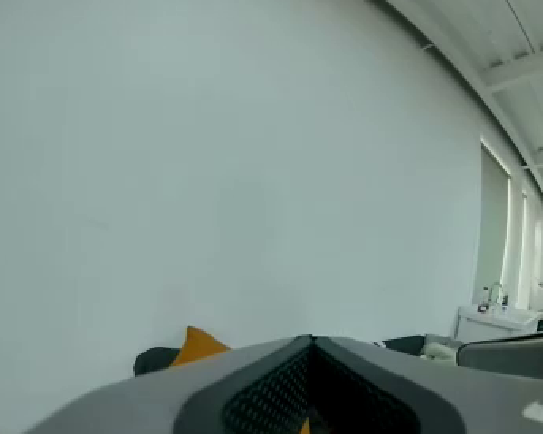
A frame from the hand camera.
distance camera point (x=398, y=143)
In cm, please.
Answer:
Depth: 117.0 cm.
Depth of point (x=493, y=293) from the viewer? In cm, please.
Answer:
146.9 cm or so.
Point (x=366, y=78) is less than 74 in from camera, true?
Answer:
yes
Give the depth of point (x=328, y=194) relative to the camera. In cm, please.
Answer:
About 98.5 cm from the camera.
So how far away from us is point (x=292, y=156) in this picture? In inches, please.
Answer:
Roughly 36.7 in from the viewpoint.
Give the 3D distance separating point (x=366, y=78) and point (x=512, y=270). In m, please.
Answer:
Best guess: 3.155 m.
